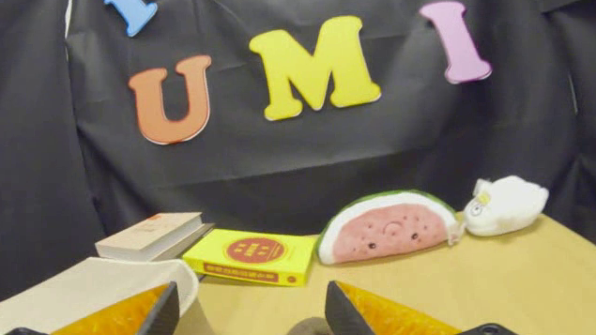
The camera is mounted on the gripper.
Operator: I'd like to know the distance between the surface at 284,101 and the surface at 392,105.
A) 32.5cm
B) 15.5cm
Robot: A
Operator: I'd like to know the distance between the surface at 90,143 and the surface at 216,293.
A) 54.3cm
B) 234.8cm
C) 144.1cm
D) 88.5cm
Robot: D
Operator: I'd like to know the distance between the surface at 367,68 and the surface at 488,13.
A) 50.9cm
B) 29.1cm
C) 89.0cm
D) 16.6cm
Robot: A
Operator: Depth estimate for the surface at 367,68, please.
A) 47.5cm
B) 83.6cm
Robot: B
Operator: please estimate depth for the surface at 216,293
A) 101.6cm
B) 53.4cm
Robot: B
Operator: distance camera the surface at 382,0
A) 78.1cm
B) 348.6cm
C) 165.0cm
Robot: A
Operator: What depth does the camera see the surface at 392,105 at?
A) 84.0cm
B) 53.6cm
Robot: A
